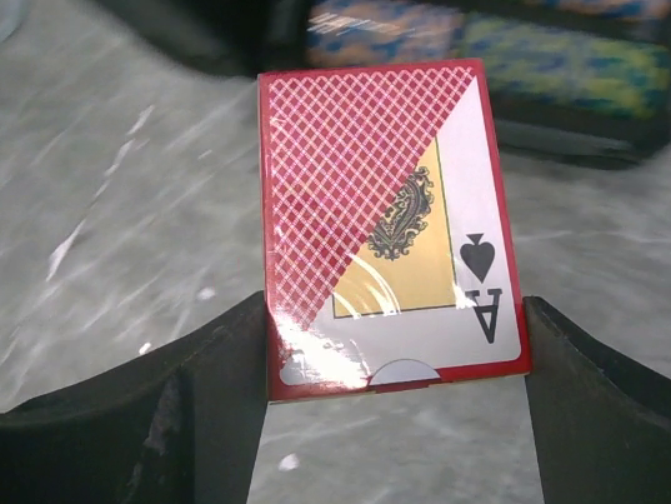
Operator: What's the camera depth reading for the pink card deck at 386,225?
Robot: About 145 millimetres
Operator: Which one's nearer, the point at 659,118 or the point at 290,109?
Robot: The point at 290,109
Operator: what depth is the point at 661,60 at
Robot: About 243 millimetres
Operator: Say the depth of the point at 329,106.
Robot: About 153 millimetres
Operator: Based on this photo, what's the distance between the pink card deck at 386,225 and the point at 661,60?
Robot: About 197 millimetres
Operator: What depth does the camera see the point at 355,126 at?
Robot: About 151 millimetres
